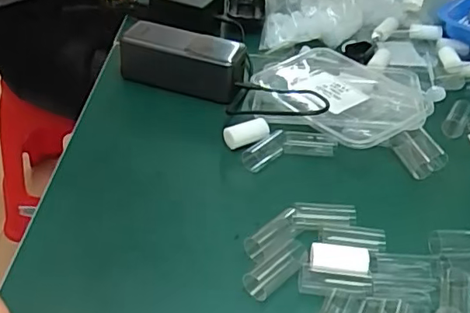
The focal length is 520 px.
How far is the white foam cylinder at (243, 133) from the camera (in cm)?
49.5
